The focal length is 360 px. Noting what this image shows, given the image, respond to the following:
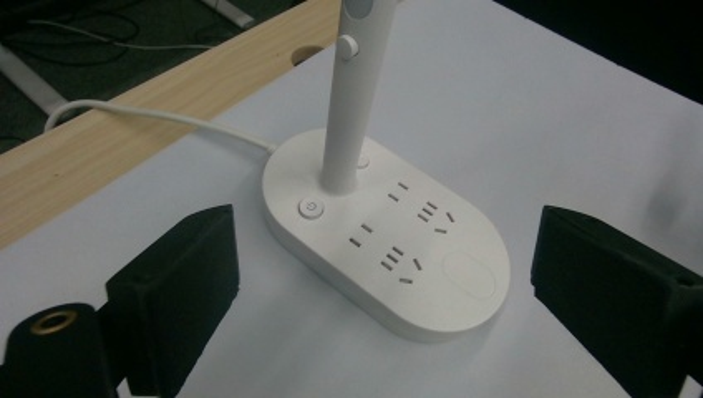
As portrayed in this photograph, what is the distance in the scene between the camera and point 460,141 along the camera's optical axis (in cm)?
32.5

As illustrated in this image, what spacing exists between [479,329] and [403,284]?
69 millimetres

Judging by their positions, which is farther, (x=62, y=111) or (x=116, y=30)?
(x=116, y=30)

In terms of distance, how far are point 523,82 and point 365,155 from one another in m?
0.233

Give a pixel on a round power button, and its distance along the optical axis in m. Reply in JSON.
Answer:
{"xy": [310, 208], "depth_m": 0.230}

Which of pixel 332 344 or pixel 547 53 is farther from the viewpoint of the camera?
pixel 547 53

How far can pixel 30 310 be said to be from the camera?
0.207 m

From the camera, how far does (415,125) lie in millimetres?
328

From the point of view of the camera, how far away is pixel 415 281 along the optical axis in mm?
215

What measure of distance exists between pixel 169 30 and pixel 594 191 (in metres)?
1.569

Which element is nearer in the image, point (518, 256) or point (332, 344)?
point (332, 344)

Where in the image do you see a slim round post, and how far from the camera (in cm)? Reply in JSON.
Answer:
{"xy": [355, 100], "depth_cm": 17.3}

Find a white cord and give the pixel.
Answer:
(158,115)

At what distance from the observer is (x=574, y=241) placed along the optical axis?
0.265 ft

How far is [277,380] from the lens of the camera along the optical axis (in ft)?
0.674

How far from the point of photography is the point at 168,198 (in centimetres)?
25.6

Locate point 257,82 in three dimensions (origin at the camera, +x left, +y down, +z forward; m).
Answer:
(0.094, -0.117, 0.359)

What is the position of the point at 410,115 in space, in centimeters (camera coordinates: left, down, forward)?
(-5.4, -7.8, 33.4)

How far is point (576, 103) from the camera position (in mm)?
376

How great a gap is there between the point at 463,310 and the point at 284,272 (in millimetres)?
115
